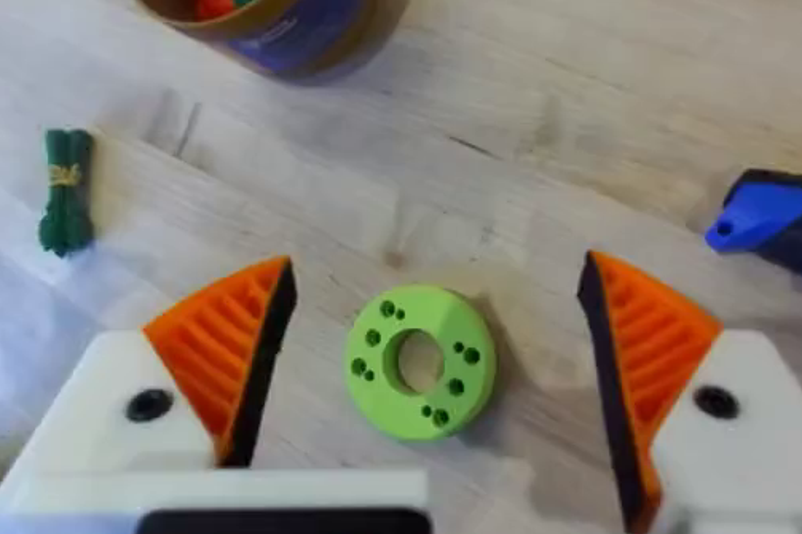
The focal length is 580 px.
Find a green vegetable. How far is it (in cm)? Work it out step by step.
Location: (64, 187)
Edge pixels: (66, 129), (66, 254)
Span in the image = 254 - 129 = 125 px
Real span ≈ 10.0 cm
Depth = focal length · real span / span in the image = 580 · 10.0 / 125 = 46.4 cm
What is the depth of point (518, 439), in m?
0.326
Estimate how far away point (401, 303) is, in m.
0.343
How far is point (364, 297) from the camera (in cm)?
37.3
